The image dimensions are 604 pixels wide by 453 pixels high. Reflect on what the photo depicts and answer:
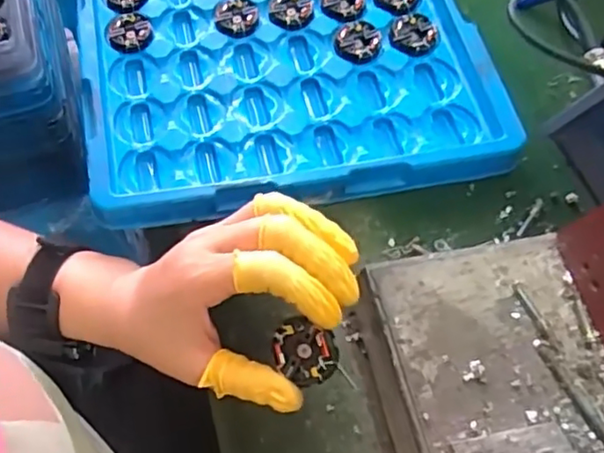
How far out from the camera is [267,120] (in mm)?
405

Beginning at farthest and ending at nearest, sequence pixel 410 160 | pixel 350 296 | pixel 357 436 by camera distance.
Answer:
pixel 410 160 → pixel 357 436 → pixel 350 296

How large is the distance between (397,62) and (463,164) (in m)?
0.088

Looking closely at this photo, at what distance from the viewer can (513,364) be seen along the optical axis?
0.321m

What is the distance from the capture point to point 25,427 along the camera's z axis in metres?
0.263

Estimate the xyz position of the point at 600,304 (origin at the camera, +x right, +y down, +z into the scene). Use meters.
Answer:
(0.138, 0.035, 0.331)

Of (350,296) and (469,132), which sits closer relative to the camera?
(350,296)

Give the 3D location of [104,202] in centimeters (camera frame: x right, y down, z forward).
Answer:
(-12.0, -1.4, 34.9)

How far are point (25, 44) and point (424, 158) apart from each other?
31.8 centimetres

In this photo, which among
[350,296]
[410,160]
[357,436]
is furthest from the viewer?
[410,160]

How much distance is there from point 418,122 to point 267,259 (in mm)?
183

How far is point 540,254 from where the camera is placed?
34.7cm

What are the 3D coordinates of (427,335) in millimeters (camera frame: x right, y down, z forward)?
(58, 52, 321)

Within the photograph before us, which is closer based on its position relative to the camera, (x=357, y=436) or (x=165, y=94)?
(x=357, y=436)

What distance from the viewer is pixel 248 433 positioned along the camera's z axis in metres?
0.334

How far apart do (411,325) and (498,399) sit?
4.8 cm

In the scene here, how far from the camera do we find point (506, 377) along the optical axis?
31.8cm

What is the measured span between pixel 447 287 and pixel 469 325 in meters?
0.021

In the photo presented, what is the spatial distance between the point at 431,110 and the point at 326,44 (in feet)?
0.278

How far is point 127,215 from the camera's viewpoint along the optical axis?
35.5 cm

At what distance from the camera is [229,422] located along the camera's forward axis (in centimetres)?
33.3

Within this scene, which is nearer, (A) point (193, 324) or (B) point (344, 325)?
(A) point (193, 324)

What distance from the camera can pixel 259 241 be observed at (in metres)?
0.289
